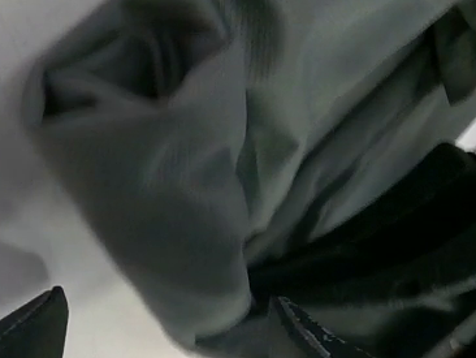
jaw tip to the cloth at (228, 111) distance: 58mm.
